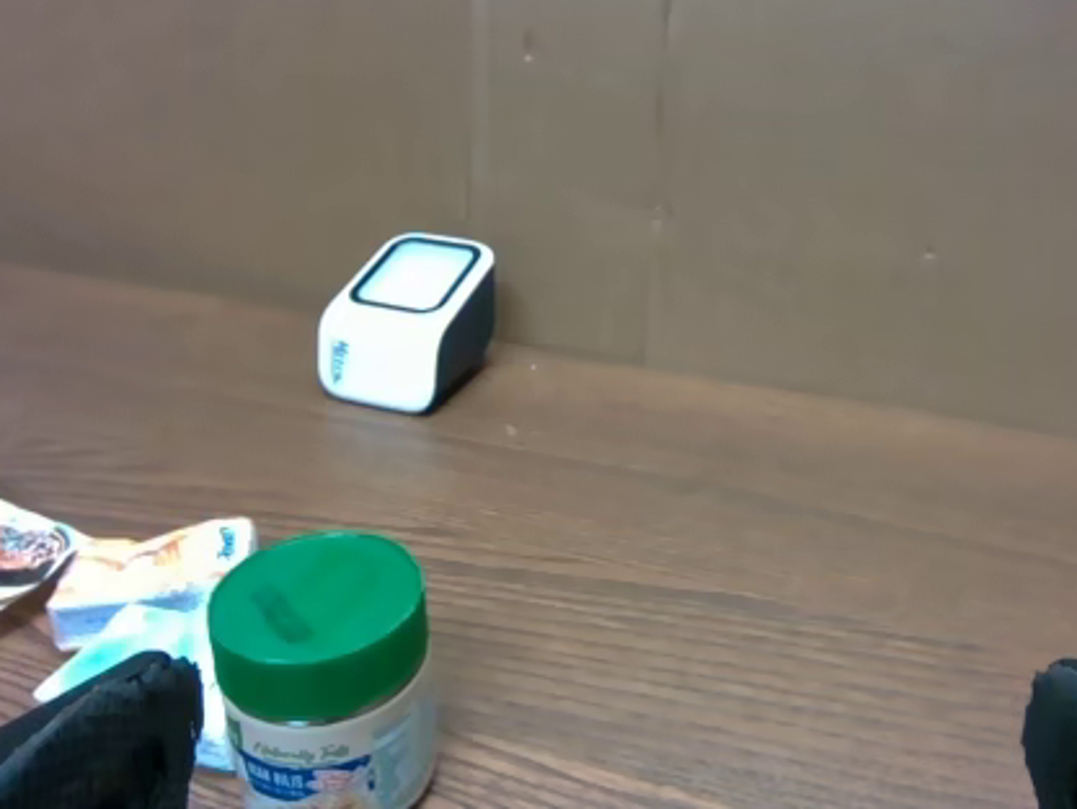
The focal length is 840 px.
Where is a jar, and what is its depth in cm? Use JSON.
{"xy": [318, 603], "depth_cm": 26.0}
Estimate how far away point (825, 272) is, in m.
0.588
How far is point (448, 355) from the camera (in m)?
0.558
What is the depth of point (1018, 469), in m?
0.536
